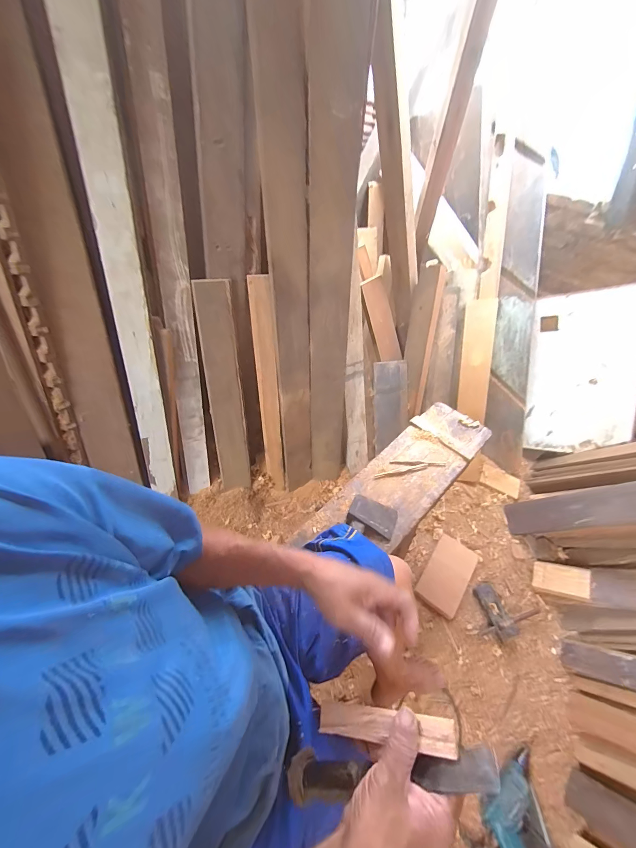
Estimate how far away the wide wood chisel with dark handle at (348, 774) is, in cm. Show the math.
Edge pixels: (287, 777), (498, 770)
Physical size ≈ 21.9 cm
Size in pixels = √((498 − 287)² + (777 − 770)²) = 211 px
Focal length ≈ 320 px
Depth = focal length × physical size / size in pixels = 320 × 21.9 / 211 = 33.2 cm
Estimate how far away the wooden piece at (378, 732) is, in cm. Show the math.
Edge pixels: (320, 717), (457, 740)
Physical size ≈ 15.0 cm
Size in pixels = √((457 − 320)² + (740 − 717)²) = 139 px
Depth = focal length × physical size / size in pixels = 320 × 15.0 / 139 = 34.5 cm
